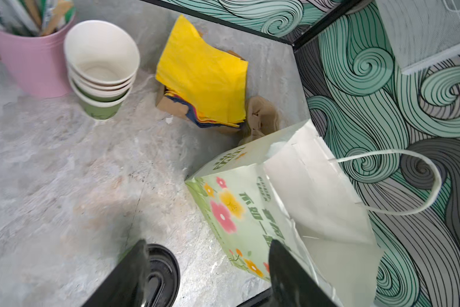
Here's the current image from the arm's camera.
Input: The olive-green cup seen at (x=100, y=109) sideways from the fingers: how far, in meters? Format: JSON Count right as positive.
Output: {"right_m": -0.180}
Input: How far is the olive-green cup seen at (x=100, y=109) beyond where the jaws currently end, along the gripper axis, in meters? Format: JSON
Output: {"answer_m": 0.250}
